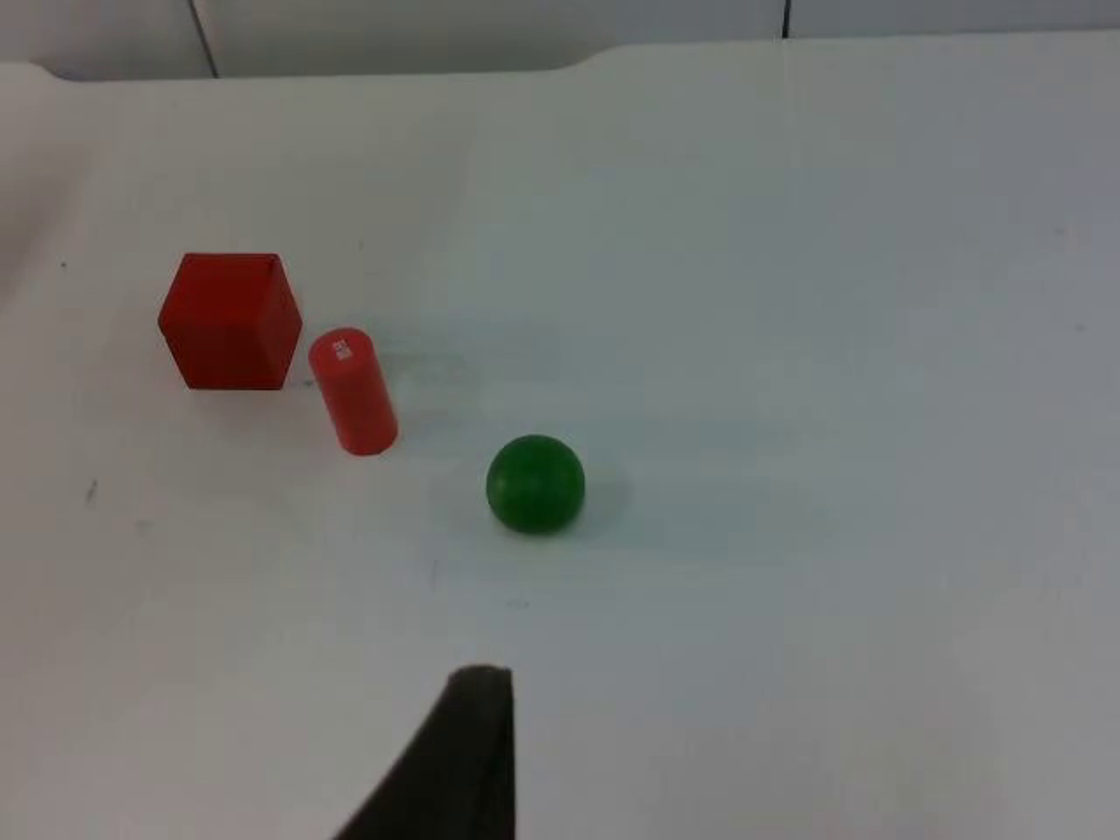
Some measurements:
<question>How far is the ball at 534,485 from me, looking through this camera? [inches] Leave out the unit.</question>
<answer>17.8</answer>
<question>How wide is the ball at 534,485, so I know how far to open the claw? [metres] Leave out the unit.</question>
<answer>0.043</answer>
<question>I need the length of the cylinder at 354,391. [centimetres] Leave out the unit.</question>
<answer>6.5</answer>
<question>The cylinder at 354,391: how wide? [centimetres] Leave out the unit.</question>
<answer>2.7</answer>
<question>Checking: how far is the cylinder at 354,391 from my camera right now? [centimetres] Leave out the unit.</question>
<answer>47.8</answer>
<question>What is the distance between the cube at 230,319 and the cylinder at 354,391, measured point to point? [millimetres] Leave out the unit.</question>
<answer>77</answer>
